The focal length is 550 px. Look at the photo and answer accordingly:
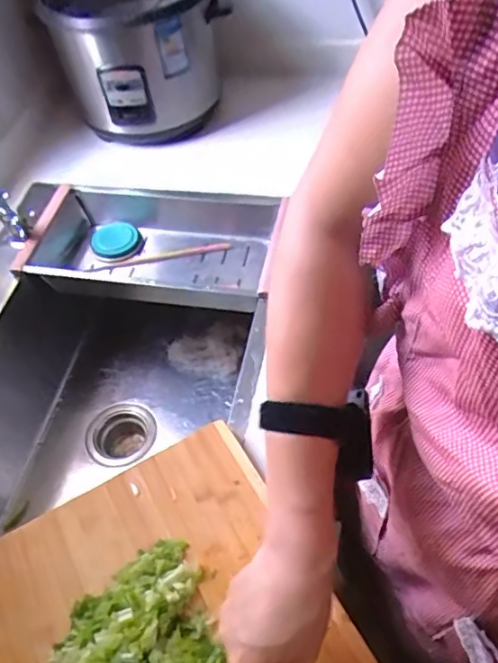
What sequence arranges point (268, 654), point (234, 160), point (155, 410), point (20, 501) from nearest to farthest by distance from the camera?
point (268, 654)
point (20, 501)
point (155, 410)
point (234, 160)

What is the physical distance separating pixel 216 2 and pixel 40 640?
886mm

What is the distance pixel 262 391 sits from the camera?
0.647 meters

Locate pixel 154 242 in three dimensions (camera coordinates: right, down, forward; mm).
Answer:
(-153, -143, 912)

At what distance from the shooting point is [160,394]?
91.3 centimetres

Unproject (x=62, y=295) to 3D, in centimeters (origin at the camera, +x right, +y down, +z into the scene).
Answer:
(-28.5, -5.3, 85.9)

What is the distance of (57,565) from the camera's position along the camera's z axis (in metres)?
0.527

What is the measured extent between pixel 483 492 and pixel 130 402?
703mm

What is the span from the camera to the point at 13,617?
0.498 meters

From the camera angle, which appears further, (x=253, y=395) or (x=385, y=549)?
(x=253, y=395)

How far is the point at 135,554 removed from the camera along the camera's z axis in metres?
0.529

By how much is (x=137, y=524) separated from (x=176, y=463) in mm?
73

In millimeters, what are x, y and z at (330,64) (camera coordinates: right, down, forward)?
(169, -553, 1187)

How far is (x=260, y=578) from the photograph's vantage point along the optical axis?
0.385 m

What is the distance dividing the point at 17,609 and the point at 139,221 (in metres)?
0.629

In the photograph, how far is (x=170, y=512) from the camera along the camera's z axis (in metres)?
0.547

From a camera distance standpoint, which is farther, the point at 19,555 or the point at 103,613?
the point at 19,555

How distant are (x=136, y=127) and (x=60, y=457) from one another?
1.832 feet

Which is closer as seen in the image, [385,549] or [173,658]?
[173,658]

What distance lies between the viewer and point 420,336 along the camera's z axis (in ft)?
1.076

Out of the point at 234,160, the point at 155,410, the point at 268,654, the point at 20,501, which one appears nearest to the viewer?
the point at 268,654

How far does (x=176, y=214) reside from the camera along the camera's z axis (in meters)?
0.917

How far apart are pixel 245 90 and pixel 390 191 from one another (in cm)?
86.0
